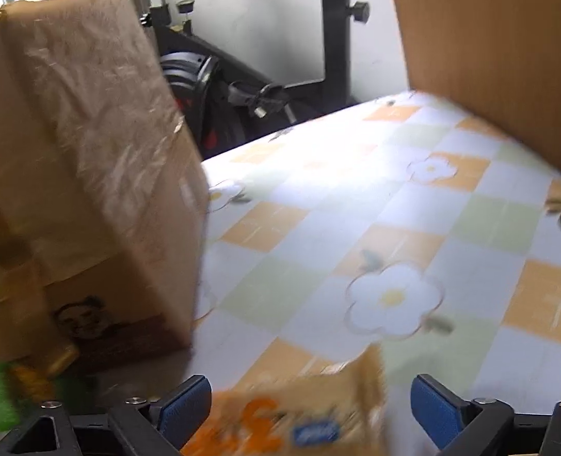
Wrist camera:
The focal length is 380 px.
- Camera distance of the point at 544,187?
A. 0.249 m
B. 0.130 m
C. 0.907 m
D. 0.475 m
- A
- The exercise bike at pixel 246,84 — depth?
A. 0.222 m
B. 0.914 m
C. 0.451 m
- B
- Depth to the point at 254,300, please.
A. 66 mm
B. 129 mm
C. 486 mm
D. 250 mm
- D
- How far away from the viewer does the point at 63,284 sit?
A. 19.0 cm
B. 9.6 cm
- A
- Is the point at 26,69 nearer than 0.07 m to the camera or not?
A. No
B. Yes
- A
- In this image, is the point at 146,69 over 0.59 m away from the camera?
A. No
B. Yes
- A
